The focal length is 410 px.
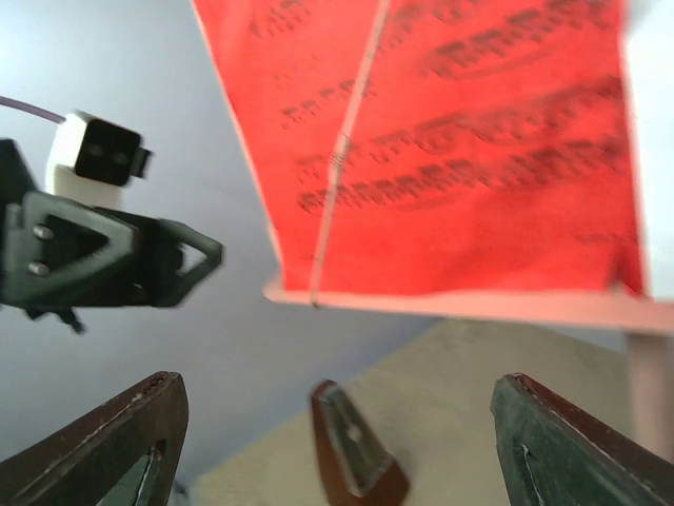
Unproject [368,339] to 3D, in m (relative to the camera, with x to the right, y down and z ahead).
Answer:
(0.070, 0.201, 0.935)

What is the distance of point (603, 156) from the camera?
0.140 metres

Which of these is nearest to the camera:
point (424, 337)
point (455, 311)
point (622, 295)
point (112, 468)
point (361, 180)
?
point (112, 468)

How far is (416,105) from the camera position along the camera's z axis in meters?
0.170

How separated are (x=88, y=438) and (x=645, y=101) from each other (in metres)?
0.162

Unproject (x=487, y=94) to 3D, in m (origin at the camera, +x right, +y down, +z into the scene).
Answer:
(0.057, -0.059, 0.155)

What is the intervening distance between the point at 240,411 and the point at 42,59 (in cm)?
68.1

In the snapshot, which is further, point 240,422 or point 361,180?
point 240,422

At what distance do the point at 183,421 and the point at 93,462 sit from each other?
0.035 meters

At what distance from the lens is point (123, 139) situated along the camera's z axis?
289 mm

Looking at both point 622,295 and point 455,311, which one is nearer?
point 622,295

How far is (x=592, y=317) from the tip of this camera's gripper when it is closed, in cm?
10.2

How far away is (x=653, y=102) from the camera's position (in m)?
0.122

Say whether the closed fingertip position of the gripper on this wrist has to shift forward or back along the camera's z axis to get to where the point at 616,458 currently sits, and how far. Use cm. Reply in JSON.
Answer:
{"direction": "back", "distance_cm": 3.9}

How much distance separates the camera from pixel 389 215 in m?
0.192

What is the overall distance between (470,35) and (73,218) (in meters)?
0.223

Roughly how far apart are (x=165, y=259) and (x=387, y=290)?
0.175 metres

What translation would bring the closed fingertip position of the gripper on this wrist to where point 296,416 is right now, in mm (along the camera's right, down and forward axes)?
(-81, 295, 719)

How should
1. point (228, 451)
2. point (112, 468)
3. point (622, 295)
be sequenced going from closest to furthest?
point (112, 468)
point (622, 295)
point (228, 451)

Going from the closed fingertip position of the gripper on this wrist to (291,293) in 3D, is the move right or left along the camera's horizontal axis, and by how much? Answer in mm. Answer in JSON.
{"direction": "left", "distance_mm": 28}

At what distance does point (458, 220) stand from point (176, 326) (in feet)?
2.212

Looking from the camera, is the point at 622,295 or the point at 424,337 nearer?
the point at 622,295

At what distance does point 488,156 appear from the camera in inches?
6.32

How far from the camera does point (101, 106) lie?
636 mm

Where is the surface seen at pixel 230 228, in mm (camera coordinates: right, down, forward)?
(-197, -41, 758)

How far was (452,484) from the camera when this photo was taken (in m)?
0.576

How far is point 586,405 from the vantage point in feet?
2.049
